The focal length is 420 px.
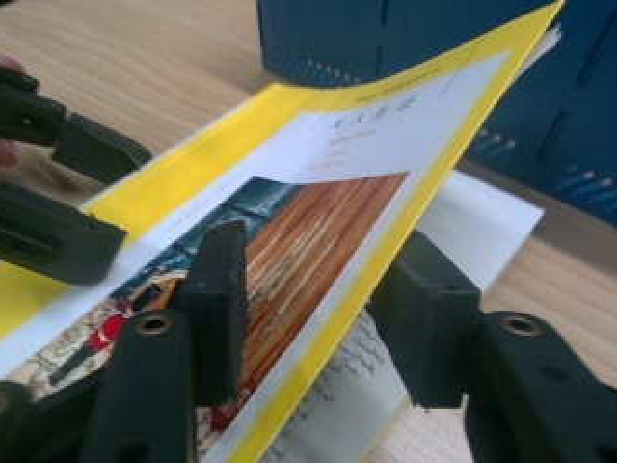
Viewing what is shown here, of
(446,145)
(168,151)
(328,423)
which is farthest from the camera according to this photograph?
(168,151)

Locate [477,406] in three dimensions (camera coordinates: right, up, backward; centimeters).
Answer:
(2.9, -3.0, -7.4)

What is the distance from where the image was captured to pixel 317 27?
8.63 inches

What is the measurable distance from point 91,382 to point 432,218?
0.511ft

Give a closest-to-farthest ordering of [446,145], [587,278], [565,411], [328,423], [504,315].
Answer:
[565,411], [504,315], [446,145], [328,423], [587,278]

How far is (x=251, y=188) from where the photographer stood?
184mm

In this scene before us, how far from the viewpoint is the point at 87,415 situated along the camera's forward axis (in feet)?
0.197

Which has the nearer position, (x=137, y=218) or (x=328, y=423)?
(x=328, y=423)

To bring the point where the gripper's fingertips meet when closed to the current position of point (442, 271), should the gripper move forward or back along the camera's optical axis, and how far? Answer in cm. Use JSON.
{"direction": "back", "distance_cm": 3.2}

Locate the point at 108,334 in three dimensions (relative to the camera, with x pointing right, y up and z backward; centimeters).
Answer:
(-7.1, -3.7, -14.3)

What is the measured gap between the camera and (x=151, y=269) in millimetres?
163

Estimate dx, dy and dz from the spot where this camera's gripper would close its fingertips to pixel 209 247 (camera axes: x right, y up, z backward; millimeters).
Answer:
(-21, 3, 24)

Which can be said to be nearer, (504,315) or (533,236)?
(504,315)

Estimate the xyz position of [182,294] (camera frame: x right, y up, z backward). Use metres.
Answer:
(-0.022, -0.011, -0.072)

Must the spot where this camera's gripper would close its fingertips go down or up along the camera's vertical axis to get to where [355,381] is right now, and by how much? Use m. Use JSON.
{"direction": "down", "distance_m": 0.044}

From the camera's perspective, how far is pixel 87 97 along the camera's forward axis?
25.4 cm

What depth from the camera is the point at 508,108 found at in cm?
18.1

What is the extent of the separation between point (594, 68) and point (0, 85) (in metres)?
0.233

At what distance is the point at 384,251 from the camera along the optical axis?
90 mm

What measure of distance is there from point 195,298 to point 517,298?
0.134 meters

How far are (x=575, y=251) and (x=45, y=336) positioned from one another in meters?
0.207

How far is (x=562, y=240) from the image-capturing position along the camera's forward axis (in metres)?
0.179

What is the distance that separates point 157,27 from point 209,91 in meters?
0.107

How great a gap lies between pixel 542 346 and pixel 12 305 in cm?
17.6

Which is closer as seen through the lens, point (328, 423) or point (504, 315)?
point (504, 315)

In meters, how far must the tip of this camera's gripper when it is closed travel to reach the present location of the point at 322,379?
0.053

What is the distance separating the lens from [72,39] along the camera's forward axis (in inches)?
12.03
